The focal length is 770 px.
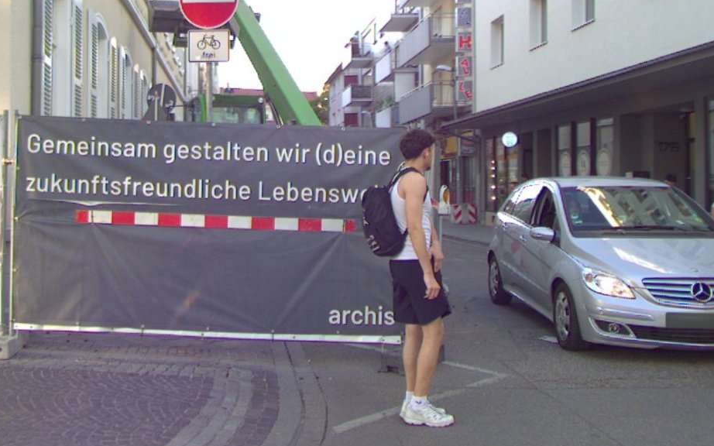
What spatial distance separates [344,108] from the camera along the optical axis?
67100mm

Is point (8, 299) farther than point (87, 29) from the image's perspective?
No

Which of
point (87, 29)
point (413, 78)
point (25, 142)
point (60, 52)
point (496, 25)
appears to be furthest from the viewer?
point (413, 78)

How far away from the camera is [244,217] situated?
6.46m

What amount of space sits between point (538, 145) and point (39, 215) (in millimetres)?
20855

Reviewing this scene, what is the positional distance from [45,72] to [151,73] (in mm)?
10926

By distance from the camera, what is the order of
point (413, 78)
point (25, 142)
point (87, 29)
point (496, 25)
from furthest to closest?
point (413, 78), point (496, 25), point (87, 29), point (25, 142)

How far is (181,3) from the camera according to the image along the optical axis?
7.30 m

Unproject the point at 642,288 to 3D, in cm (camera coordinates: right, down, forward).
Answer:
(236, 52, 704)

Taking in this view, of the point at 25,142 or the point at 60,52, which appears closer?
the point at 25,142

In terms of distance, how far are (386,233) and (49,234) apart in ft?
9.94

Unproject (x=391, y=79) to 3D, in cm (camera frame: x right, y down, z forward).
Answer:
(201, -844, 4748)

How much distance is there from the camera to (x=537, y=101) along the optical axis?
21.6m

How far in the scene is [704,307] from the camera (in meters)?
6.89

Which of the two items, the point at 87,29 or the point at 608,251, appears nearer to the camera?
the point at 608,251

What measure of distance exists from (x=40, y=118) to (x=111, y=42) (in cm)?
502

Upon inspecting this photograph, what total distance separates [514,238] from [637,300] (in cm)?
268

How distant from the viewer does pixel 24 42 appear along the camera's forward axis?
23.7 feet

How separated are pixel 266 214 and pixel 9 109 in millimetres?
2674

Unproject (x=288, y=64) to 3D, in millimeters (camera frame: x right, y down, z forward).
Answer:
(-1044, -2310, 11542)

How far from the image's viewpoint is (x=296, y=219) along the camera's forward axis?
21.5 feet

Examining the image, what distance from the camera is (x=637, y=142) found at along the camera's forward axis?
20.1 meters

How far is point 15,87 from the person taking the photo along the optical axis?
6.86 m
